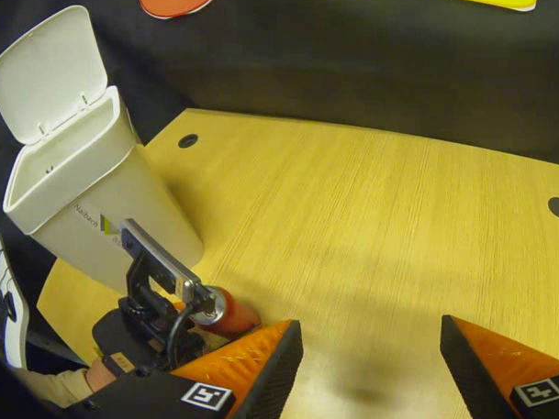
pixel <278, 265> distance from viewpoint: 0.451 metres.
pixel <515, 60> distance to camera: 0.295 metres.
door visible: False.
